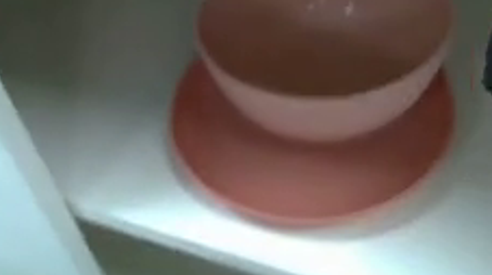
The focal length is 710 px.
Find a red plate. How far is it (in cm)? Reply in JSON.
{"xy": [293, 182], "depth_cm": 37.2}
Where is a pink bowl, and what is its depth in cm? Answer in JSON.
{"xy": [328, 11], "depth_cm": 42.5}
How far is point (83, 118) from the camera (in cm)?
45.8
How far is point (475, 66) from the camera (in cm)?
40.8
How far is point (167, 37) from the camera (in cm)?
48.6
